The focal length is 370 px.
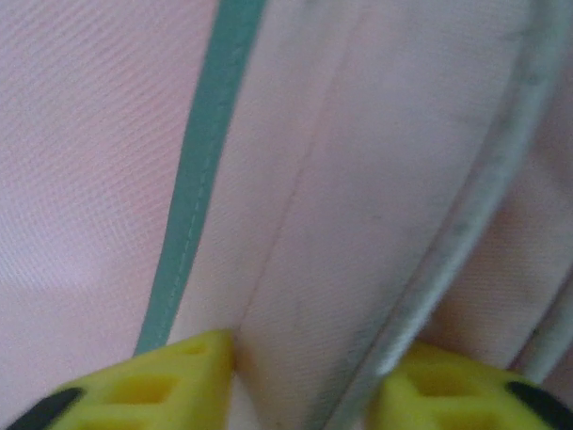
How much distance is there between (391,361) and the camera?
2.82 inches

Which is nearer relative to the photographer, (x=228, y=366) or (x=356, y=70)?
(x=356, y=70)

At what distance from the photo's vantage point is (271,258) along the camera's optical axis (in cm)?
7.8

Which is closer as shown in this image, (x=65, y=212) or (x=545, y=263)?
(x=545, y=263)

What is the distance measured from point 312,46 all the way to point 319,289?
0.045 m

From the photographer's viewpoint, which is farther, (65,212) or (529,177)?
(65,212)

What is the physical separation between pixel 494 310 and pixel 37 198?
0.114m

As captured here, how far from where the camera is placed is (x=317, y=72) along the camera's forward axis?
67mm

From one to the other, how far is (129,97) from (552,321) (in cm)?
10.0

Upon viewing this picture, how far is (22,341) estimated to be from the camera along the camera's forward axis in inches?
4.93

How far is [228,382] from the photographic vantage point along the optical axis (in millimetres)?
87

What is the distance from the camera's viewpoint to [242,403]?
8.7 centimetres

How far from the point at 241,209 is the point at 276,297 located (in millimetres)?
21

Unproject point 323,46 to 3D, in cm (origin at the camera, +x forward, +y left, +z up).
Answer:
(6.5, -0.7, 3.0)

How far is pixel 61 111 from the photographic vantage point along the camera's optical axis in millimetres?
89

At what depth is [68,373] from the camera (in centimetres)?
13.1

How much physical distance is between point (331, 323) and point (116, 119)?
6.9cm

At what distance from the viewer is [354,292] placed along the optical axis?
7.0cm

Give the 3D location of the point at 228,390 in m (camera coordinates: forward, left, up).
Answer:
(0.088, 0.014, -0.042)

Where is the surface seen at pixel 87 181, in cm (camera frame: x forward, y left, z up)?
(9.8, 5.3, 0.9)

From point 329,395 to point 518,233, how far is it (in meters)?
0.047
